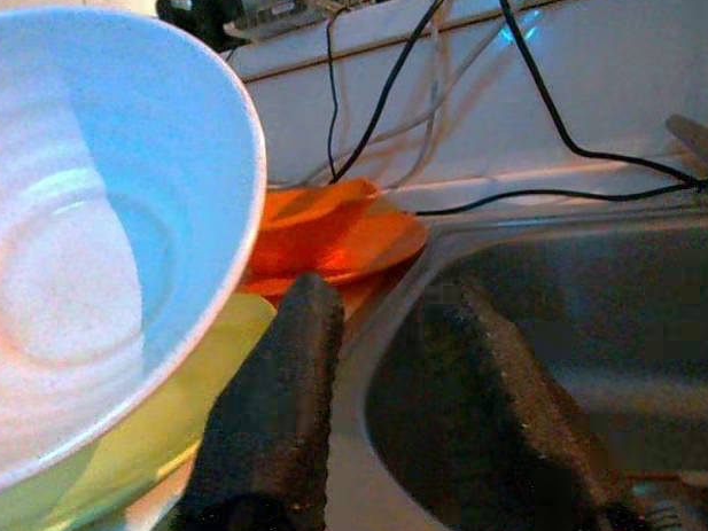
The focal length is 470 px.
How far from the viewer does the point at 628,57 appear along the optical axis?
1.407 feet

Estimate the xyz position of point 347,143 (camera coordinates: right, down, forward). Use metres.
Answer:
(-0.008, -0.149, 0.563)

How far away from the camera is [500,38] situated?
46.2 centimetres

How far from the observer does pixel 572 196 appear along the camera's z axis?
1.625ft

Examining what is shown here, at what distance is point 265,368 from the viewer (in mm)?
69

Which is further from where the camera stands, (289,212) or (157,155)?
(289,212)

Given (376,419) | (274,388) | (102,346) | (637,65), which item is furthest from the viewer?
(637,65)

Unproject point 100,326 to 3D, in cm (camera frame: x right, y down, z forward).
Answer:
(-9.2, 2.2, 16.6)

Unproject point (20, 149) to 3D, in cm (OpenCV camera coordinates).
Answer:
(-12.7, -4.4, 17.3)

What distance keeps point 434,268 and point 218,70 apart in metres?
0.293

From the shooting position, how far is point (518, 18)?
0.447 m

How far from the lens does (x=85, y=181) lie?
18.3 centimetres

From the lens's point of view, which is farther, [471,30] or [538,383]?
[471,30]

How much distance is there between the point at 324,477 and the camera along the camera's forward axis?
0.067m

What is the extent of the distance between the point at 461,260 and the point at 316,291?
14.20 inches

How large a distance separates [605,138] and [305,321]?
48.9 cm

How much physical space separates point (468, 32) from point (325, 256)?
273 millimetres

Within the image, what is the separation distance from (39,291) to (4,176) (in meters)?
0.046

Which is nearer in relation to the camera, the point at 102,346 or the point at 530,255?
the point at 102,346

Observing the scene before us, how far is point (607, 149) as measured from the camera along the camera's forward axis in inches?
18.50

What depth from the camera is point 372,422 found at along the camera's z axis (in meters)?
0.225

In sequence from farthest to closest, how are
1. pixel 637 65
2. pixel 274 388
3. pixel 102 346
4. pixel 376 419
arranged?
pixel 637 65 > pixel 376 419 > pixel 102 346 > pixel 274 388

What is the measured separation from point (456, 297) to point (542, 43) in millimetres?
458
